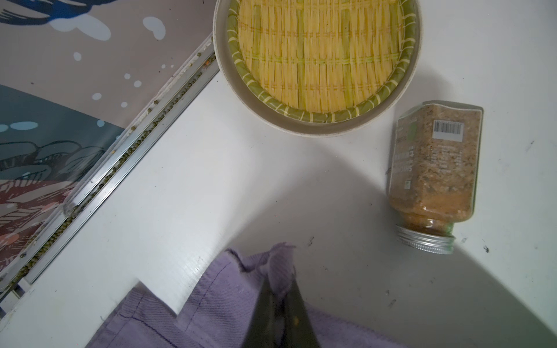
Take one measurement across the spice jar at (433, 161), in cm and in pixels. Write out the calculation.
Real span ≈ 11.4 cm
Opposite edges: (425, 250), (439, 100)
Apparent span = sqrt((439 - 425)^2 + (250 - 100)^2) = 151 px
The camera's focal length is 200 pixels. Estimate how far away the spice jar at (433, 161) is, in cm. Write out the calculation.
Distance = focal length * real span / apparent span = 200 * 11.4 / 151 = 15.1 cm
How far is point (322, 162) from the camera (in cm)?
20.5
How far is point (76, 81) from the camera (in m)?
0.18
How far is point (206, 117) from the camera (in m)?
0.21
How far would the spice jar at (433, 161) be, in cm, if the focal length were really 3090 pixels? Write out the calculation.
Distance = focal length * real span / apparent span = 3090 * 11.4 / 151 = 233.3 cm
